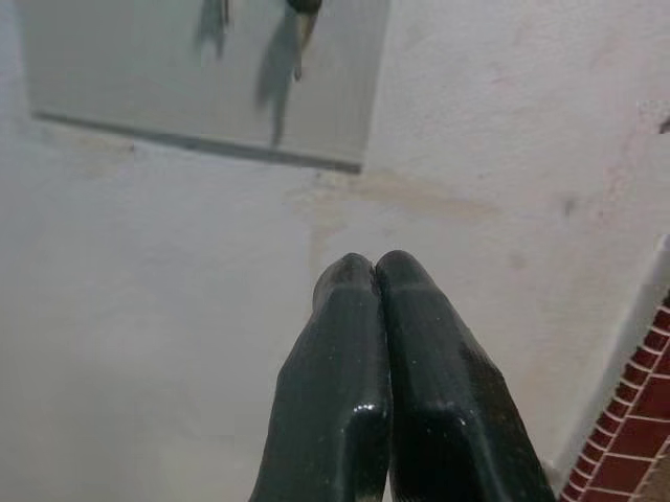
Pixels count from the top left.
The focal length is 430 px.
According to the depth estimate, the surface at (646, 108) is 12.7 inches from the camera.
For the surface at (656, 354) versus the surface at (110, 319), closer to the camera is the surface at (656, 354).
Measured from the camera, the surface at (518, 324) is 15.9 inches away.
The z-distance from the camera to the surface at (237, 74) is 13.2 inches.
